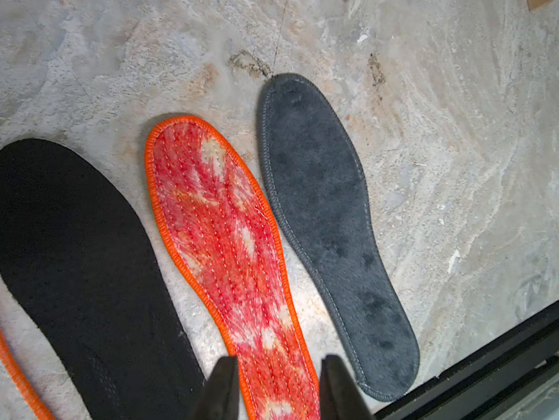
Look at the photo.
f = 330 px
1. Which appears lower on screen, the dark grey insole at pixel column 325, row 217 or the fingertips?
the fingertips
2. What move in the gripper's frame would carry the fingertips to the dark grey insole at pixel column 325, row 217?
3.8 centimeters to the right / 4.8 centimeters down / 15.4 centimeters forward
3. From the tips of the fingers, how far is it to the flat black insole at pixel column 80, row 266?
around 16.2 centimeters
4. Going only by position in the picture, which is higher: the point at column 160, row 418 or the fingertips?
the fingertips
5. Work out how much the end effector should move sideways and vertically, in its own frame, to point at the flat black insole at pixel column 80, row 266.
12.2 centimeters to the left / 4.5 centimeters down
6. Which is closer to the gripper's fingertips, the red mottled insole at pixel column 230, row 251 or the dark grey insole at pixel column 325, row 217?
the red mottled insole
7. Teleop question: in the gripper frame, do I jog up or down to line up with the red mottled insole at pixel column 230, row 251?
down
